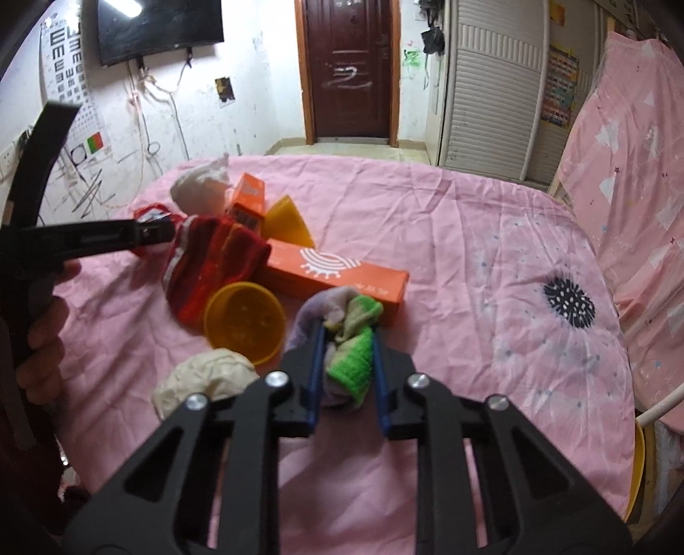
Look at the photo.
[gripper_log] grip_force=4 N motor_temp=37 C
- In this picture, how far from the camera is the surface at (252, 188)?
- Roughly 8.1 inches from the viewpoint.
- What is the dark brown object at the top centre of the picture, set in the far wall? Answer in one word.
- Door
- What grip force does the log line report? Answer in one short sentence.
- The grip force is 4 N.
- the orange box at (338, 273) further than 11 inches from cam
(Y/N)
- N.
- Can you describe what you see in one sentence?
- A black two-jaw gripper is at a bundle of purple and green cloth on a pink-covered surface, with orange boxes, yellow items and other crumpled things nearby and a room with a door behind.
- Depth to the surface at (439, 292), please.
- 6.3 inches or so.
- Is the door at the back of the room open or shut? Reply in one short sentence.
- The door is shut.
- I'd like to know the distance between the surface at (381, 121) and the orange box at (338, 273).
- Roughly 100.0 inches.
